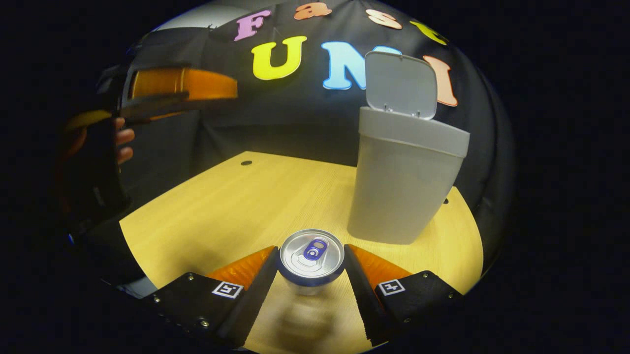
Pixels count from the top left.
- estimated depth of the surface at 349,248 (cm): 14
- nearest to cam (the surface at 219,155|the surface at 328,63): surface at 328,63
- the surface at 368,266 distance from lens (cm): 10
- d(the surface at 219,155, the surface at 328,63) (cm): 82
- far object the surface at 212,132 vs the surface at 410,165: surface at 212,132
